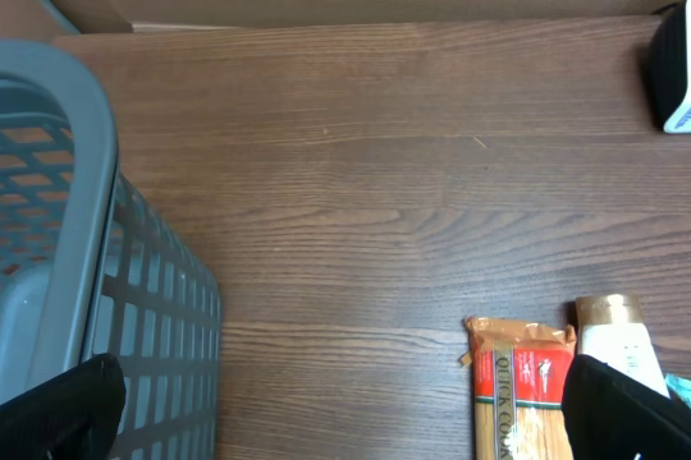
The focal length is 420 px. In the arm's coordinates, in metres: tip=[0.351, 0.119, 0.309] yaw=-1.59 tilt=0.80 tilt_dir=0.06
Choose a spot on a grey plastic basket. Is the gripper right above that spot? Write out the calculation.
Grey plastic basket: at (67, 279)
Where the gripper would land: (363, 380)
Gap right in the picture ≈ -0.100 m
Gap up in the picture ≈ 0.032 m
Picture right, in the arm's axes = (cos(yaw), sin(yaw)) = (cos(-1.59), sin(-1.59)) = (-0.019, -1.000)
Picture up, in the arm's axes = (-sin(yaw), cos(yaw)) = (1.000, -0.019)
Move = gap right × picture right + gap up × picture up = -0.100 × (-0.019, -1.000) + 0.032 × (1.000, -0.019) = (0.034, 0.099) m
New position = tip + move = (0.351, 0.119) + (0.034, 0.099) = (0.385, 0.218) m
Length of the move = √(0.034² + 0.099²) = 0.105 m
Lined up (within 0.02 m)? 0.105 ≥ 0.02, so no
